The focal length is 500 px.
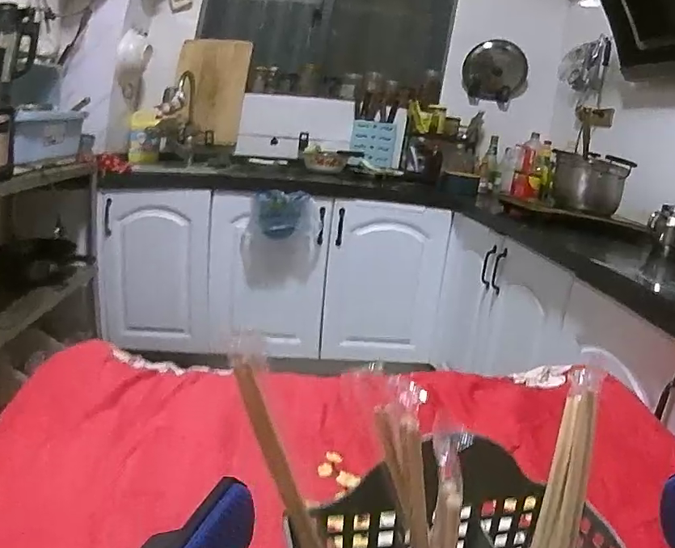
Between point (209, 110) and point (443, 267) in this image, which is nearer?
point (443, 267)

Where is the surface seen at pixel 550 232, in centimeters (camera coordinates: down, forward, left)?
(-10.6, 107.5, -48.5)

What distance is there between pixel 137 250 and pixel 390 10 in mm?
1524

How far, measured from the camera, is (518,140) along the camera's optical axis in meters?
2.14

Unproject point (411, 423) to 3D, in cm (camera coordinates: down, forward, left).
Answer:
(6.1, 19.4, -2.9)

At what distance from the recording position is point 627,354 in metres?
0.68

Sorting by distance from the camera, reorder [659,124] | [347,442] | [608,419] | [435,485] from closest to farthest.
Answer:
[435,485], [347,442], [608,419], [659,124]

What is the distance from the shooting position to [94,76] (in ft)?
5.62

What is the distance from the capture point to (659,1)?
43.49 inches

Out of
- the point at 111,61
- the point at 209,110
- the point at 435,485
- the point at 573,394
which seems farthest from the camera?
the point at 209,110

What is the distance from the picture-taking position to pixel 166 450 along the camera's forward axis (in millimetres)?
446

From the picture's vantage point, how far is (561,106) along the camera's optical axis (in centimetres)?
200.5

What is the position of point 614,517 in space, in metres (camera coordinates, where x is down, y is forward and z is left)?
(0.221, 0.363, -0.247)

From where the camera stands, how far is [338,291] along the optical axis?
1740 mm

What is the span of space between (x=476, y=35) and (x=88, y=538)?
2294 mm

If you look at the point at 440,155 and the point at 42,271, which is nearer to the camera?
the point at 42,271

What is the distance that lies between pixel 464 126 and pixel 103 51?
157.7 centimetres

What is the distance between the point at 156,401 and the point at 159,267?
1.23m

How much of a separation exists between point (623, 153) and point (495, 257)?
76.1cm

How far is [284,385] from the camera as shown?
0.59m

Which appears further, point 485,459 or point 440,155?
point 440,155

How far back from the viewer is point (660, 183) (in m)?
1.33

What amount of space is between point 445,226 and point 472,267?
26.5 cm
